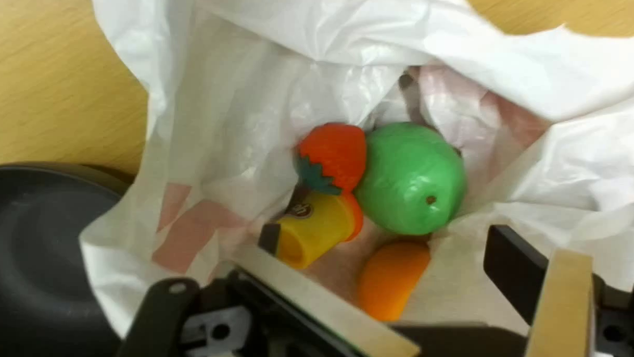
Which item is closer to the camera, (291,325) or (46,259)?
(291,325)

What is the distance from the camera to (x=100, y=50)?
0.806 feet

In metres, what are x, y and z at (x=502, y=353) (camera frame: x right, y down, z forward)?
(0.042, 0.039, 0.086)

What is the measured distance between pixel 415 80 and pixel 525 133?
0.089m

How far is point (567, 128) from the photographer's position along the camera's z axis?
0.782ft

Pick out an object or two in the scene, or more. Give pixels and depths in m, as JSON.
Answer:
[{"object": "yellow tub", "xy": [316, 226], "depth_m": 0.249}, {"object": "red strawberry", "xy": [337, 153], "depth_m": 0.245}, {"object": "green toy fruit", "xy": [413, 177], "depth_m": 0.253}]

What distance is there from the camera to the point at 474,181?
29.5cm

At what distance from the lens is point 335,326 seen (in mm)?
84

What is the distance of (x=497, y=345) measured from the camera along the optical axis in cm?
8.8

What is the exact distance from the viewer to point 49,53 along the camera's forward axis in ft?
0.789

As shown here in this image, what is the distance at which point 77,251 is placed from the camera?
0.924ft

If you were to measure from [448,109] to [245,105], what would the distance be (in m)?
0.154

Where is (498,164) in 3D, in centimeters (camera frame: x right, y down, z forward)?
(13.9, -1.1, 29.5)

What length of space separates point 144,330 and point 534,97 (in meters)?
0.248

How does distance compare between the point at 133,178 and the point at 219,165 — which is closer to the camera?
the point at 219,165

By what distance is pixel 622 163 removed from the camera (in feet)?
0.780

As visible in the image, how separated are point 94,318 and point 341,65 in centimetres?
26.4
